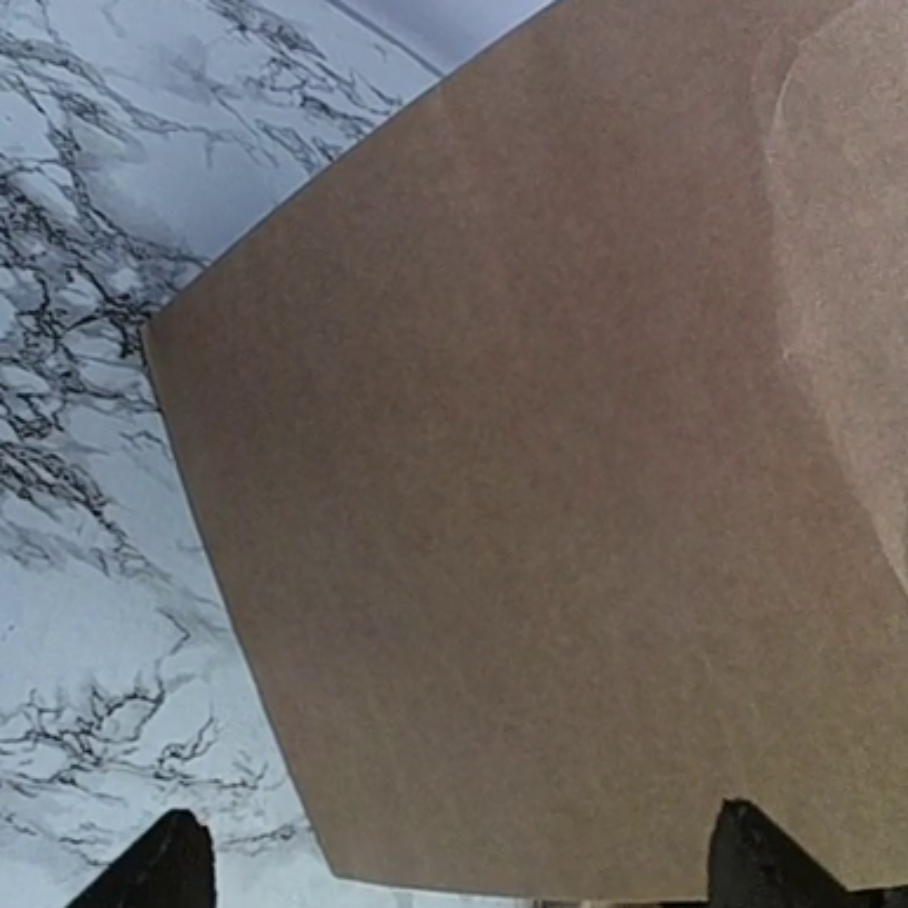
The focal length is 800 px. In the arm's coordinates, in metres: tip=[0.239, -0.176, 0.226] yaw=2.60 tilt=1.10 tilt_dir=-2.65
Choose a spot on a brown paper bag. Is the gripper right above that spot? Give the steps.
Brown paper bag: pixel (638, 438)
Going straight down, the gripper lands at: (22, 780)
Offset right in the picture ≈ 0.083 m
Offset up in the picture ≈ 0.092 m
Picture right, in the arm's axes = (cos(yaw), sin(yaw)) = (cos(2.60), sin(2.60)) = (-0.857, 0.516)
Picture up, in the arm's axes = (-sin(yaw), cos(yaw)) = (-0.516, -0.857)
Move = offset right × picture right + offset up × picture up = 0.083 × (-0.857, 0.516) + 0.092 × (-0.516, -0.857) = (-0.119, -0.036) m
Goal = tip + move = (0.239, -0.176) + (-0.119, -0.036) = (0.120, -0.212) m
Distance to move = √((-0.119)² + (-0.036)²) = 0.124 m
Lined up (within 0.02 m)? 0.124 ≥ 0.02, so no
